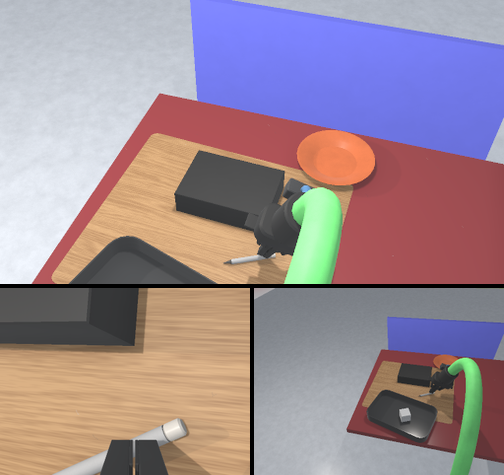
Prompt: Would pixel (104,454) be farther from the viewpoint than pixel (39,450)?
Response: no

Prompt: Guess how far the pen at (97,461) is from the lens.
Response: 6.2 inches

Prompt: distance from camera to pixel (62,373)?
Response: 7.1 inches

